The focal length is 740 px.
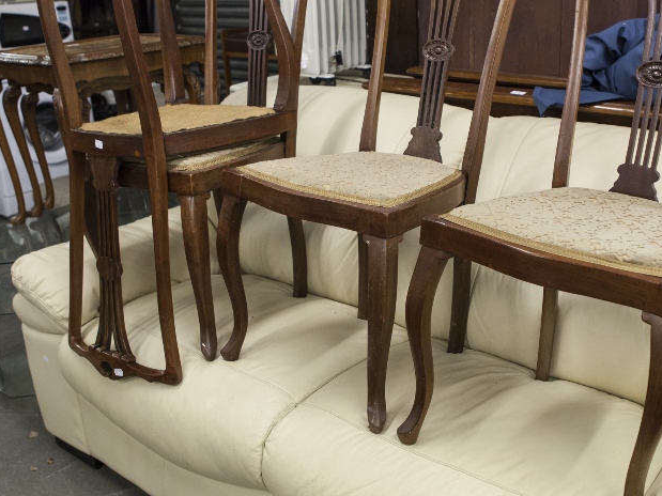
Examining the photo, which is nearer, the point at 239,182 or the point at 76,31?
the point at 239,182

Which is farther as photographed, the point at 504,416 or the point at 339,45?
the point at 339,45

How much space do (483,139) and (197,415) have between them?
0.84 meters

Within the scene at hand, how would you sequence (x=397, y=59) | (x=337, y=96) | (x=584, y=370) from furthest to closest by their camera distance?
(x=397, y=59) > (x=337, y=96) > (x=584, y=370)

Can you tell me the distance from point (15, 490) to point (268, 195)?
3.72ft

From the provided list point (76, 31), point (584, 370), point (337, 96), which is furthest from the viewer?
point (76, 31)

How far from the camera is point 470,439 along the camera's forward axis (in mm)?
1326

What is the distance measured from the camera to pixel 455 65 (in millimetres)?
2423

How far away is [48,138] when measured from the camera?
13.0 ft

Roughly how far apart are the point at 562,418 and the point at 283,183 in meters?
0.71

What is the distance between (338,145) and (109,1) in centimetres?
373

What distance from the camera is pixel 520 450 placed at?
4.20 ft

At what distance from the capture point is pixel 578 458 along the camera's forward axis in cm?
125

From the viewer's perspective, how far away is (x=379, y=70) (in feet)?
5.76

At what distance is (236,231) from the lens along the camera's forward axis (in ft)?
5.58

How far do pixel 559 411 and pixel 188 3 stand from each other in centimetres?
433

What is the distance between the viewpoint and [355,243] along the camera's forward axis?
187 centimetres

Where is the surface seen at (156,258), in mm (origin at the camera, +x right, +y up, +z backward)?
(-379, -21, -1664)

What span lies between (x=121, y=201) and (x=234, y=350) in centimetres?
113

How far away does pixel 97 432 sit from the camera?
6.52 feet

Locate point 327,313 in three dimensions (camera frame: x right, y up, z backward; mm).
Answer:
(-6, -166, -1888)

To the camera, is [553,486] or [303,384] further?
[303,384]

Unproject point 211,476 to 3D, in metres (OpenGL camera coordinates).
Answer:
(-0.25, -0.48, -1.61)
